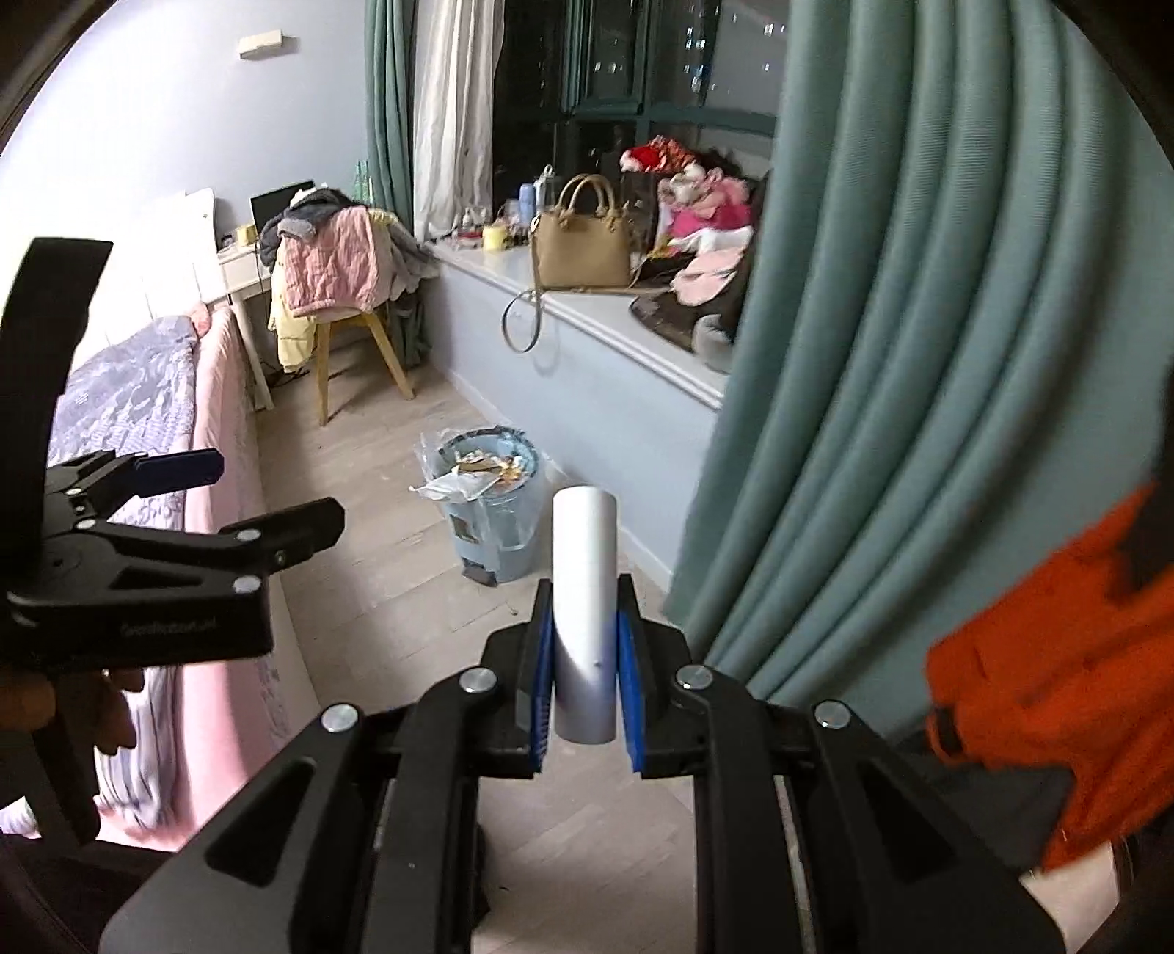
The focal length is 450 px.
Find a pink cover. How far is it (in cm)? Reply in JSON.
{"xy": [336, 269], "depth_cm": 108.5}
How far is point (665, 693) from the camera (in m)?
0.07
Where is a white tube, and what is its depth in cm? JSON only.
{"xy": [585, 511], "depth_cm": 11.1}
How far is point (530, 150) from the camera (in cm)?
161.6
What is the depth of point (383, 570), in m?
1.10
